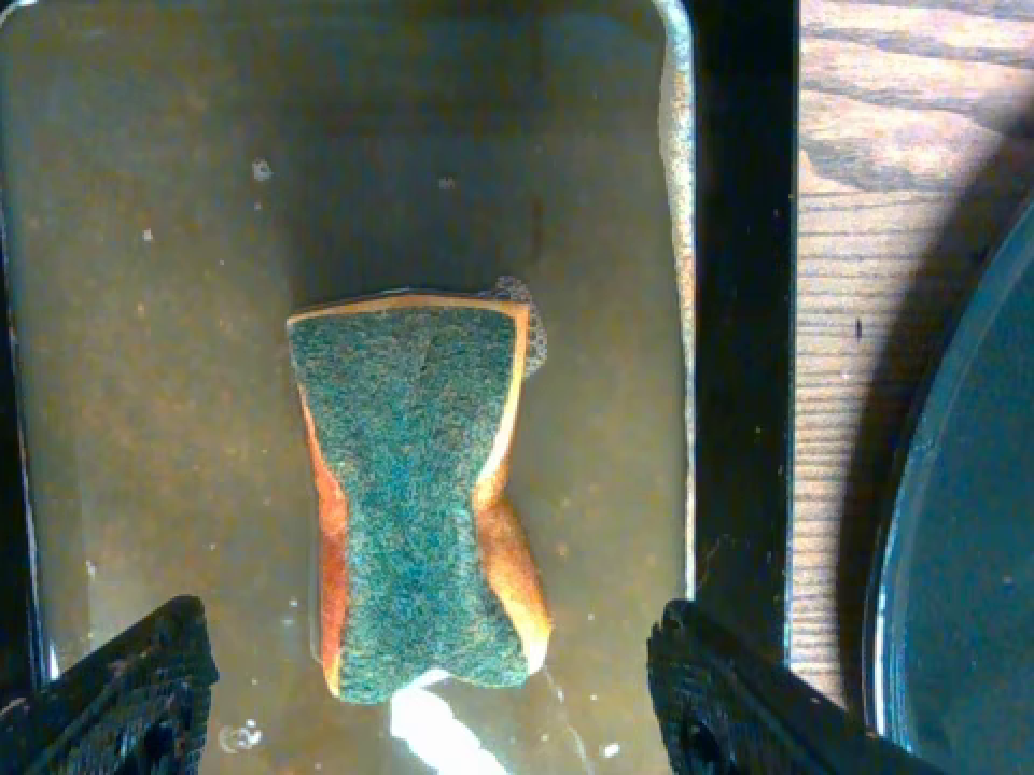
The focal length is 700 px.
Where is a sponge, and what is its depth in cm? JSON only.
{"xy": [416, 496], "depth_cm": 15.0}
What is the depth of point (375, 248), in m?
0.174
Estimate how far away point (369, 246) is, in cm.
17.4
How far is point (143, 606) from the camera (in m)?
0.182
